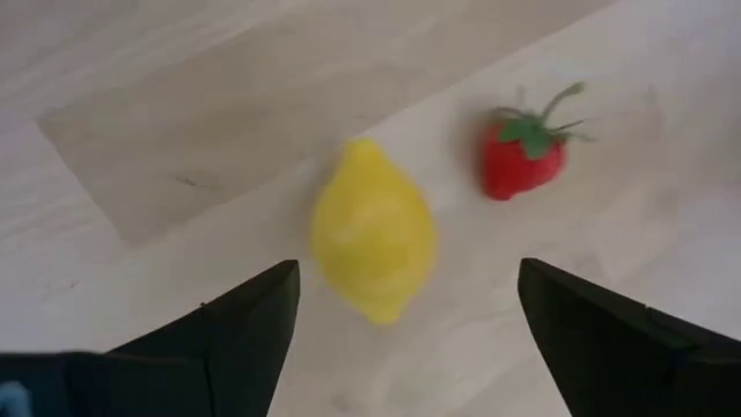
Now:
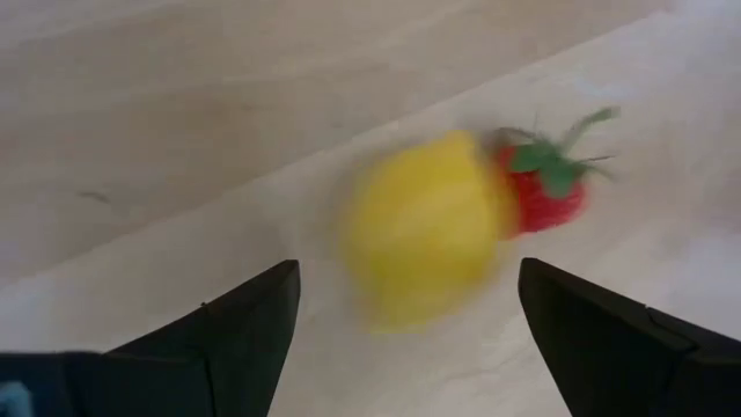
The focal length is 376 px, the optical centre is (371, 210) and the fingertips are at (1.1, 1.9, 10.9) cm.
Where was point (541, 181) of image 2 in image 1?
[523, 147]
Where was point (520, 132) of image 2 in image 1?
[511, 109]
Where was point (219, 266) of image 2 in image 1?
[268, 238]
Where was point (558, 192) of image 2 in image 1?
[537, 155]
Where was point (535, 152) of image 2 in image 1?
[519, 125]
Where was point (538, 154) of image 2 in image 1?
[522, 126]
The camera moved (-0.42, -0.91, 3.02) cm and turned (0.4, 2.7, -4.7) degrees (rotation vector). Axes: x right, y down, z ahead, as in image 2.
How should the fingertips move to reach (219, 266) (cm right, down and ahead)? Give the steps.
Same point in image 1: (268, 238)
Lens distortion: small
Without the rotation = (268, 238) rotated by (-0.4, -2.7, 4.7) degrees = (247, 232)
Parallax in y = 232 - 266 = -34 px
Pixels from centre = 232 - 210 = 22 px
Depth = (focal length × move down - pixels from centre × move ahead) / parallax = (376 × (-0.91) - 22 × 3.02) / (-34) = (-342.16 - 66.44) / (-34) = -408.6 / (-34) = 12.0 cm
Right of the camera = (x - centre x) × depth / focal length = (219 - 371) × 12.0 / 376 = -4.9 cm
Down from the camera = (y - centre y) × depth / focal length = (266 - 210) × 12.0 / 376 = 1.8 cm
Offset = (right, down, depth) - fingertips = (-4.9, 1.8, 12.0) - (1.1, 1.9, 10.9) = (-6.0, -0.1, 1.1) cm
Is that point where the fingertips would close? no
